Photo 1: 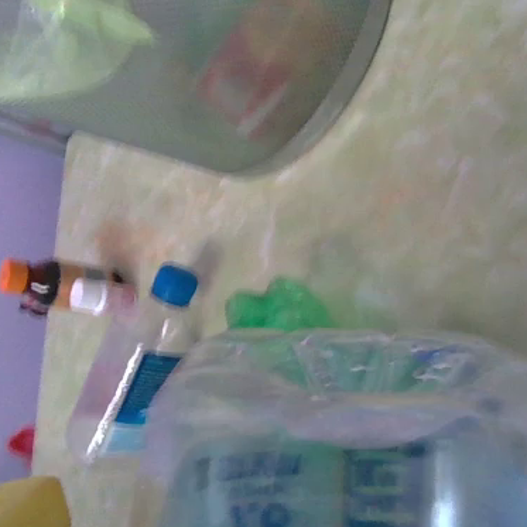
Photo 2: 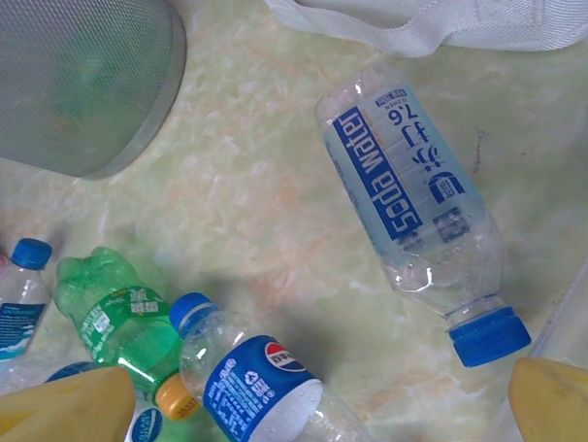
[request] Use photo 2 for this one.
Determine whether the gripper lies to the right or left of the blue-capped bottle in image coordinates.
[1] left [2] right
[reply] 1
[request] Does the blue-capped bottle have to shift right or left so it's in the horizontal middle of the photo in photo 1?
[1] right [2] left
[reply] 1
